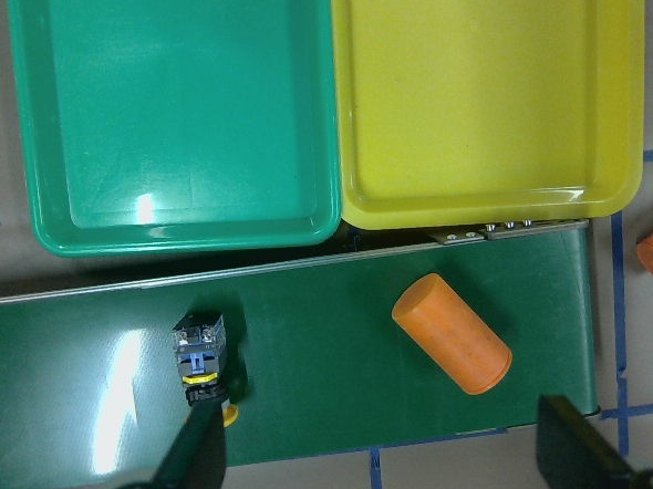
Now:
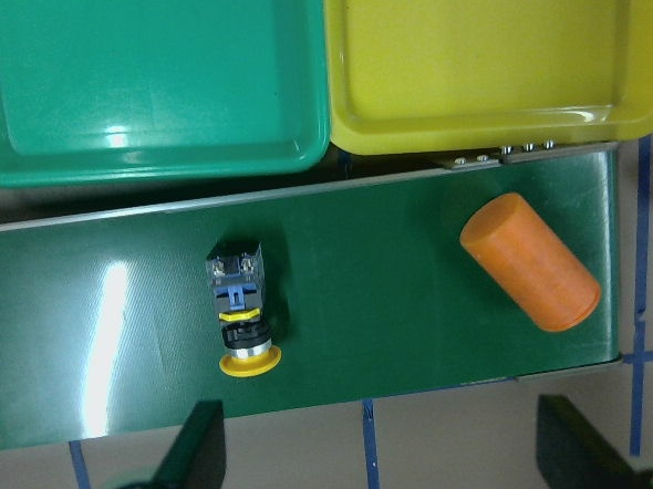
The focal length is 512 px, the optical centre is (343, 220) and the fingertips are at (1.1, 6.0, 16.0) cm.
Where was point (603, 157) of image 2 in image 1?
[575, 233]
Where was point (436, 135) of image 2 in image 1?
[431, 213]
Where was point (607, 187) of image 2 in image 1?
[579, 258]
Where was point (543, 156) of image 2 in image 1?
[521, 233]
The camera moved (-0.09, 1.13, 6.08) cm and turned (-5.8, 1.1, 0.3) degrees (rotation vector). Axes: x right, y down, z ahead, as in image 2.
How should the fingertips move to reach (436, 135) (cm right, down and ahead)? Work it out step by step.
Same point in image 1: (431, 213)
Lens distortion: small
Without the rotation = (431, 213) rotated by (5.8, -1.1, -0.3) degrees = (421, 161)
Disparity in y = 161 − 135 = 26 px
Pixels from centre = 161 − 220 = -59 px
Depth = (focal length × move down − pixels from centre × move ahead) ÷ disparity = (512 × 1.13 − (-59) × 6.08) ÷ 26 = (578.56 − (-358.72)) ÷ 26 = 937.28 ÷ 26 = 36.0 cm
Right of the camera = (x − centre x) × depth ÷ focal length = (436 − 343) × 36.0 ÷ 512 = 6.5 cm
Down from the camera = (y − centre y) × depth ÷ focal length = (135 − 220) × 36.0 ÷ 512 = -6.0 cm
Offset = (right, down, depth) − fingertips = (6.5, -6.0, 36.0) − (1.1, 6.0, 16.0) = (5.4, -12.0, 20.0) cm
Is that point where the fingertips would close? no
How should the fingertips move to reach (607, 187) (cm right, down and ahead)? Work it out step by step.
Same point in image 1: (579, 258)
Lens distortion: small
Without the rotation = (579, 258) rotated by (5.8, -1.1, -0.3) degrees = (567, 205)
Disparity in x = 567 − 607 = -40 px
Pixels from centre = 567 − 343 = 224 px
Depth = (focal length × move right − pixels from centre × move ahead) ÷ disparity = (512 × (-0.09) − 224 × 6.08) ÷ (-40) = (-46.08 − 1361.92) ÷ (-40) = -1408 ÷ (-40) = 35.2 cm
Right of the camera = (x − centre x) × depth ÷ focal length = (607 − 343) × 35.2 ÷ 512 = 18.2 cm
Down from the camera = (y − centre y) × depth ÷ focal length = (187 − 220) × 35.2 ÷ 512 = -2.3 cm
Offset = (right, down, depth) − fingertips = (18.2, -2.3, 35.2) − (1.1, 6.0, 16.0) = (17.1, -8.3, 19.2) cm
Is that point where the fingertips would close? no
